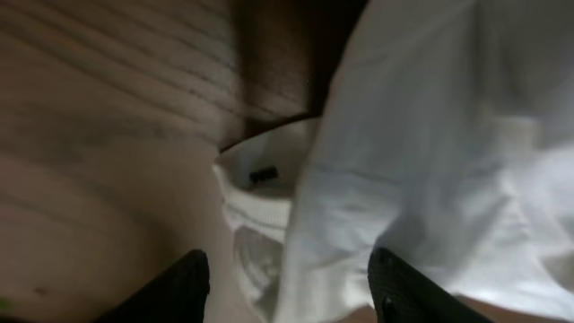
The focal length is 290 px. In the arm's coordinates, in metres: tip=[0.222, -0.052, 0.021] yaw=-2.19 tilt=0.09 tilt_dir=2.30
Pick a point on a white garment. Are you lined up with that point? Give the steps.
White garment: pixel (437, 176)
Going straight down, the gripper lands at: (286, 264)
Error right in the image ≈ 0.054 m
Error up in the image ≈ 0.019 m
Image right, in the arm's axes = (cos(yaw), sin(yaw)) = (cos(-2.19), sin(-2.19)) = (-0.580, -0.814)
Image up, in the arm's axes = (-sin(yaw), cos(yaw)) = (0.814, -0.580)
Move = error right × image right + error up × image up = 0.054 × (-0.580, -0.814) + 0.019 × (0.814, -0.580) = (-0.016, -0.055) m
Target = tip + move = (0.222, -0.052) + (-0.016, -0.055) = (0.206, -0.107) m
Distance to move = √((-0.016)² + (-0.055)²) = 0.057 m
Lined up (within 0.02 m)? 0.057 ≥ 0.02, so no
